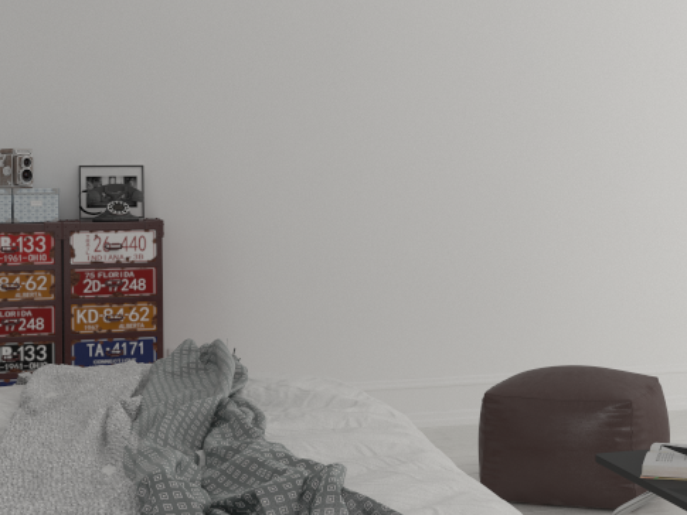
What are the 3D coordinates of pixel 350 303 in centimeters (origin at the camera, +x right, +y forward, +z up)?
(3, 546, -20)

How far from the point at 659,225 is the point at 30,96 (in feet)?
9.23

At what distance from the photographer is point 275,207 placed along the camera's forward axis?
537 centimetres

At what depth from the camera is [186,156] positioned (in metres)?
5.29

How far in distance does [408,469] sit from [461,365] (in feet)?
10.3

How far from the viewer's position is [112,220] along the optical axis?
5005 millimetres

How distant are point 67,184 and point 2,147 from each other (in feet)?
0.94

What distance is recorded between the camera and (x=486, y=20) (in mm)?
5505

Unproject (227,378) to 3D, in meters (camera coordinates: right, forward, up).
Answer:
(-0.27, 3.03, -0.28)

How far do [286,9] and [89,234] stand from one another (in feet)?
4.15

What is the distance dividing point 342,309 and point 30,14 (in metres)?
1.76

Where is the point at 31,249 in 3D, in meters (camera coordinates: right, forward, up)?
(-1.18, 4.92, 0.03)

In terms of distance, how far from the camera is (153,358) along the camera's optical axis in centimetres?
503

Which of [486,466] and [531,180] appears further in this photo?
[531,180]

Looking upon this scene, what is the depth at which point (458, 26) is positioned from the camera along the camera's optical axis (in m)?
5.48

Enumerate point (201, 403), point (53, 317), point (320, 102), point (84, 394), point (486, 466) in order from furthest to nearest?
point (320, 102)
point (53, 317)
point (486, 466)
point (84, 394)
point (201, 403)

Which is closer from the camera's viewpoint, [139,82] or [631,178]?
[139,82]

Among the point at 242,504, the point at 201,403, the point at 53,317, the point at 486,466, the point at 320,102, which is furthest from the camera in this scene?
the point at 320,102

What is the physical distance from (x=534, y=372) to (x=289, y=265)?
144cm

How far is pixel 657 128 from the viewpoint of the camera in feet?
18.7

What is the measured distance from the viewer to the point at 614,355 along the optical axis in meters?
5.71

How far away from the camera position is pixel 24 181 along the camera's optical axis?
4.97 metres
